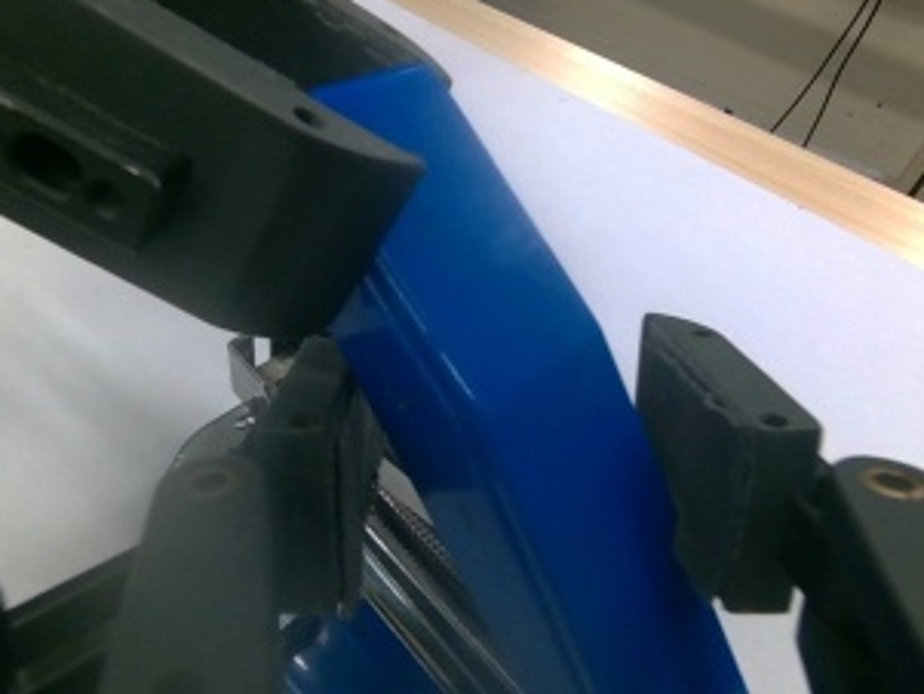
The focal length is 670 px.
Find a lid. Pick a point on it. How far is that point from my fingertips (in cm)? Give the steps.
Where the fingertips would meet: pixel (499, 363), depth ~ 11.2 cm
Lid: pixel (474, 311), depth ~ 7.7 cm
Ahead = object depth - fingertip depth = 7.7 - 11.2 = -3.5 cm
Right of the fingertips ~ -0.6 cm
Down from the fingertips ~ -0.8 cm
Straight-line distance = sqrt(ahead**2 + right**2 + down**2) = sqrt((-3.5)**2 + (-0.6)**2 + (-0.8)**2) = 3.6 cm
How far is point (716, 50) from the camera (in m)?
1.239
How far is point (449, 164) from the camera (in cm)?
8.2
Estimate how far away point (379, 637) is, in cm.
11.3
